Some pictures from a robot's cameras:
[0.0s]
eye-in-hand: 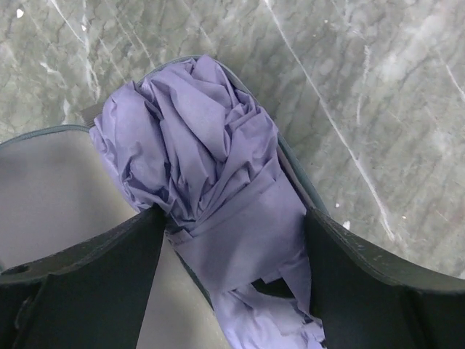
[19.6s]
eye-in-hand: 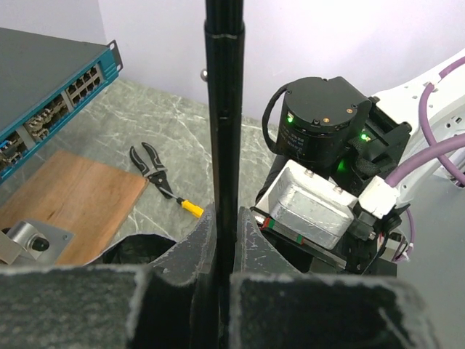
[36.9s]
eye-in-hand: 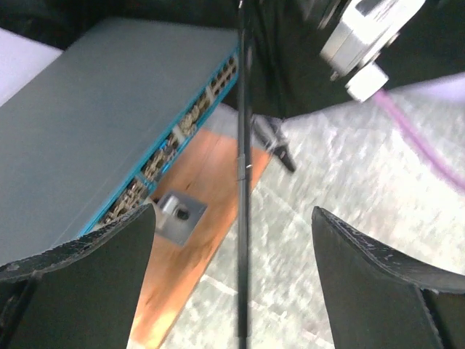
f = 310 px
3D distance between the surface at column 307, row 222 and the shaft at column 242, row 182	0.459 m.
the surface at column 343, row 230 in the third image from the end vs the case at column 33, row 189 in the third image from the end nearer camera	The surface at column 343, row 230 in the third image from the end.
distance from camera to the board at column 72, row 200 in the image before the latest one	0.638 m.
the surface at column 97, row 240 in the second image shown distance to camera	0.589 m.
